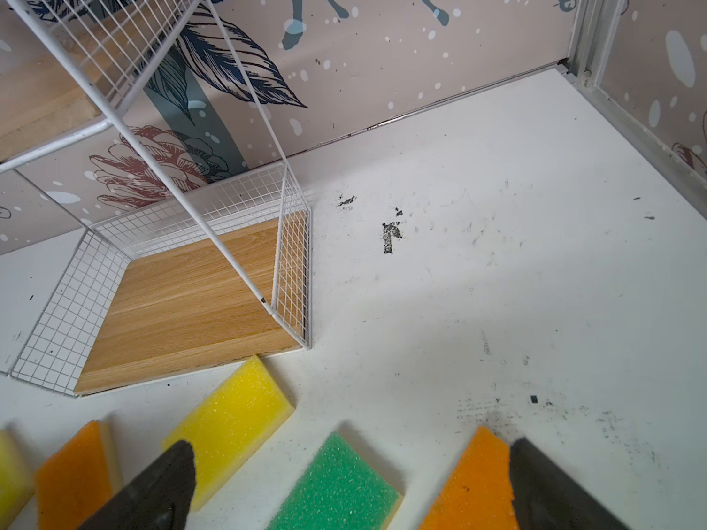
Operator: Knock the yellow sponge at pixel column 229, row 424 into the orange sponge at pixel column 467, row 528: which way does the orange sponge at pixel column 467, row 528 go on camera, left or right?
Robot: Right.
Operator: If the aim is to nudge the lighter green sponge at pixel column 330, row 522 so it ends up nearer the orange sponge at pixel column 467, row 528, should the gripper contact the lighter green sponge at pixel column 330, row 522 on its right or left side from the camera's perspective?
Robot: Left.
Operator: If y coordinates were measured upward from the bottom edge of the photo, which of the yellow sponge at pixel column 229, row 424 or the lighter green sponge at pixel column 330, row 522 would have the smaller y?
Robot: The lighter green sponge.
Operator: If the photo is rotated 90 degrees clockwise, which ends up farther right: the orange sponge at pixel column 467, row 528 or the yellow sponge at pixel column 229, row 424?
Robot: The yellow sponge.
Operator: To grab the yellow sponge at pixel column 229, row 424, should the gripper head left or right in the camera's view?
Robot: Left.
